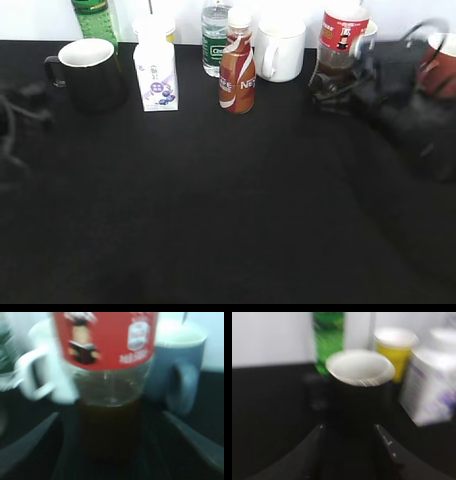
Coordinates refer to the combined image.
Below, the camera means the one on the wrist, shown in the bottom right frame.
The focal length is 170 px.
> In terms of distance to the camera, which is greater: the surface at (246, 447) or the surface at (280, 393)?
The surface at (280, 393).
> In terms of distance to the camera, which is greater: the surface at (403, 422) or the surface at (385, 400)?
The surface at (385, 400).
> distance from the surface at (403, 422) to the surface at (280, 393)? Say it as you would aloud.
Two hundred eight millimetres.
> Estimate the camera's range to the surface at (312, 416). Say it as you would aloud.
Two hundred fifty-eight millimetres.
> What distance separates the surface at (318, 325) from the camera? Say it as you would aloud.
Two hundred eighty-six millimetres.
